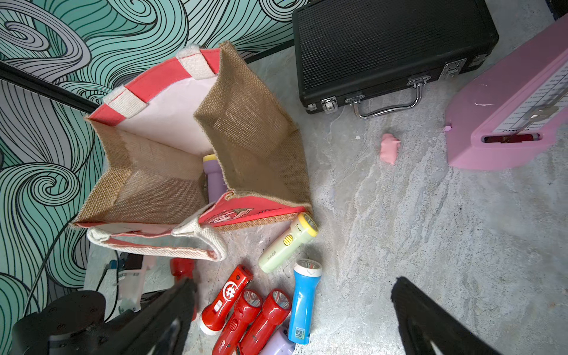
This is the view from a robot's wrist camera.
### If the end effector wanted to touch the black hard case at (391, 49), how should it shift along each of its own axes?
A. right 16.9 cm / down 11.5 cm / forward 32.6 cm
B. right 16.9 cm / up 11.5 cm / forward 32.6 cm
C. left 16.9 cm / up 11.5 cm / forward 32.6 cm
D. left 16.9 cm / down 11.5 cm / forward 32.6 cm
B

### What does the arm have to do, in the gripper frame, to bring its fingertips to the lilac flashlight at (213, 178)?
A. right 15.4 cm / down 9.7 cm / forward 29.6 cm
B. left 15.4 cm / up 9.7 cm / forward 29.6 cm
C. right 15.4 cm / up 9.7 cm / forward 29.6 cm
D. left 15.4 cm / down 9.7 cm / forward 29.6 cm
D

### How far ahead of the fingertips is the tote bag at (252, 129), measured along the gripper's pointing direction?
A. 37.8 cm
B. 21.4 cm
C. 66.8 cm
B

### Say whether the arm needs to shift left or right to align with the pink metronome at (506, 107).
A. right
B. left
A

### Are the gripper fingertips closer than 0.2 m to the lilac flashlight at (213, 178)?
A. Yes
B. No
B

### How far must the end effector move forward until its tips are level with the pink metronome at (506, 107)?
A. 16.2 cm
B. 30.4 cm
A

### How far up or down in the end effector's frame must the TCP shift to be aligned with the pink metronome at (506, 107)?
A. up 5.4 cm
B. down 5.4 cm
A

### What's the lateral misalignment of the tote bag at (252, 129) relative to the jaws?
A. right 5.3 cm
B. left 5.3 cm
B

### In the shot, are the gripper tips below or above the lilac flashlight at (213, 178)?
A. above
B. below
B

